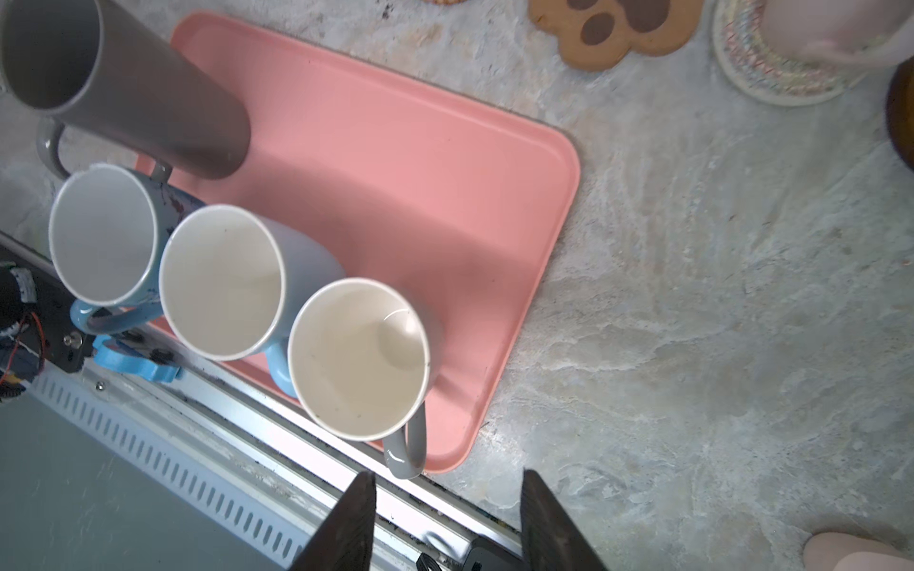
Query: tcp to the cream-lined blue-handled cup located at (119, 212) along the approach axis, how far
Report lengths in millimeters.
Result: About 159 millimetres along the axis.
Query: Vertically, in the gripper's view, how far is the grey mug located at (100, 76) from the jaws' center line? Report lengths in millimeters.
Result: Target offset 116 millimetres up.
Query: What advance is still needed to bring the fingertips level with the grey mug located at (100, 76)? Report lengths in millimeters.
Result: 161 millimetres.
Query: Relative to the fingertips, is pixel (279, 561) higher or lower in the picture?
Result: In the picture, pixel (279, 561) appears lower than the fingertips.
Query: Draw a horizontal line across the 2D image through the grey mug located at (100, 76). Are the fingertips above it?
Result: No.
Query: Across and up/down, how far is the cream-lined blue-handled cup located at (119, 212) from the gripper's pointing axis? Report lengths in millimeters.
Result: It's 225 millimetres left and 42 millimetres up.
